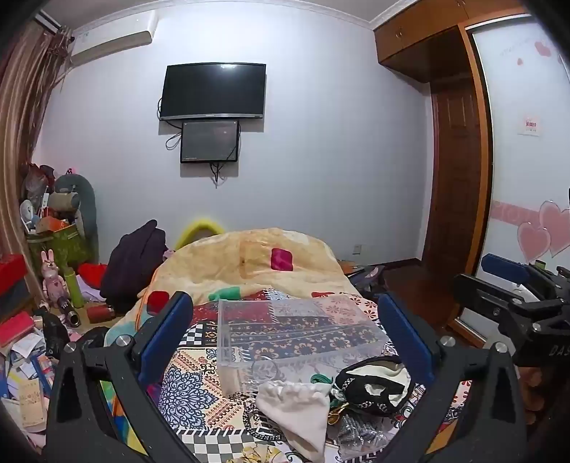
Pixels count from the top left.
(1) Given the surface at x=379, y=258 and the surface at x=266, y=246, return the one closer to the camera.
A) the surface at x=266, y=246
B) the surface at x=379, y=258
Solution: A) the surface at x=266, y=246
(2) Distance between the surface at x=188, y=368 and the surface at x=282, y=190 please
A) 4.7 feet
B) 7.6 feet
Solution: A) 4.7 feet
(3) How far off is the surface at x=282, y=190 from whoever took this picture?
A) 5.3 feet
B) 2.6 feet
Solution: A) 5.3 feet
